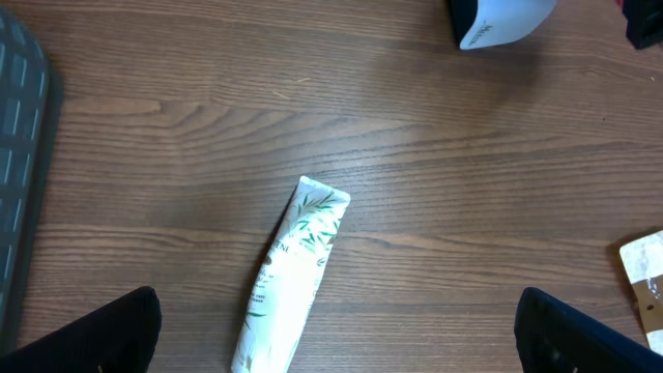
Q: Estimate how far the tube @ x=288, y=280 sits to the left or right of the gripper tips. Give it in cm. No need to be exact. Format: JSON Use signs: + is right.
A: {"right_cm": -4}
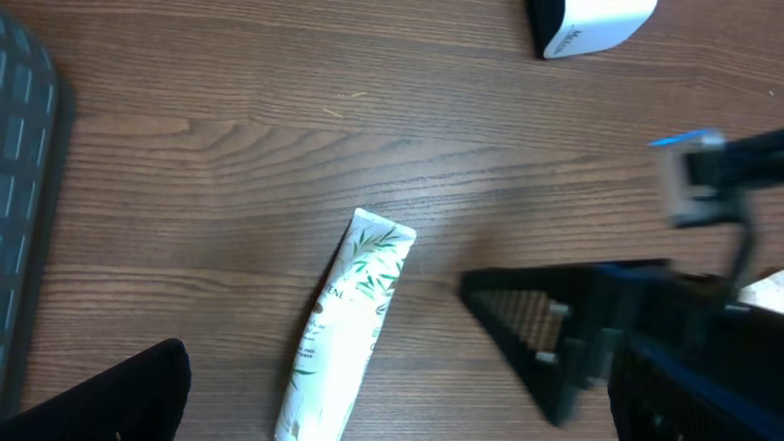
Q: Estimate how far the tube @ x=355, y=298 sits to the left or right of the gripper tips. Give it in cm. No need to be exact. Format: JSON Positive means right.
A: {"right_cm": -3}
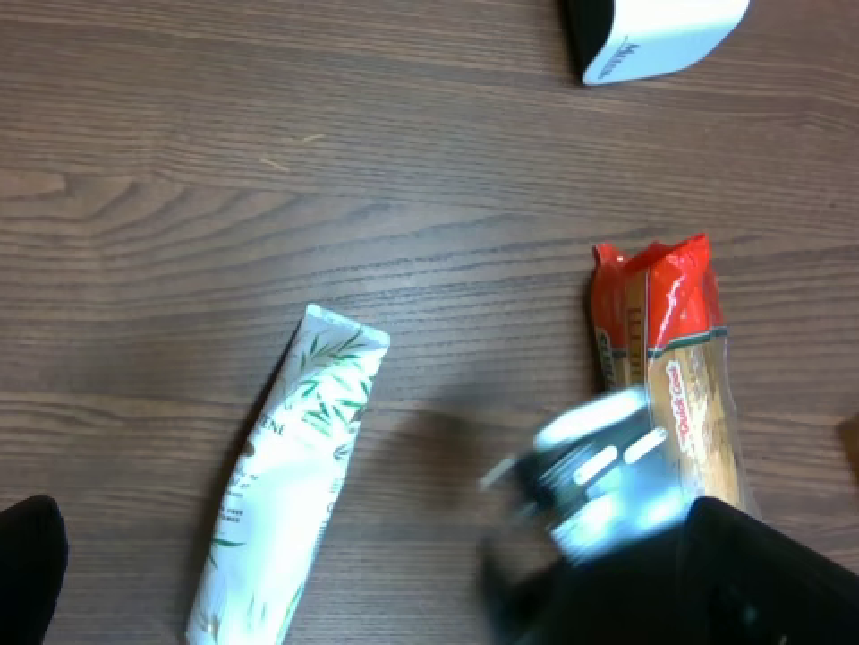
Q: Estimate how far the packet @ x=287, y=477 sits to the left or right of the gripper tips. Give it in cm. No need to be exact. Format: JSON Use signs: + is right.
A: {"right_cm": -4}
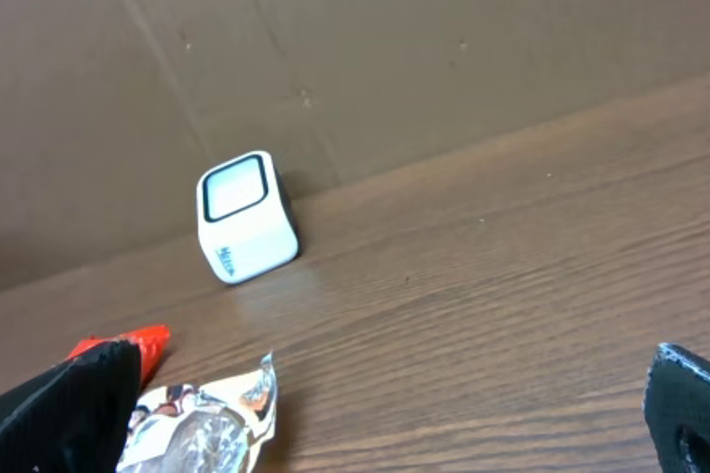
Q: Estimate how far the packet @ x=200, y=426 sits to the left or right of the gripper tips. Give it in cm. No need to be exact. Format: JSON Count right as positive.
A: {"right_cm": -12}
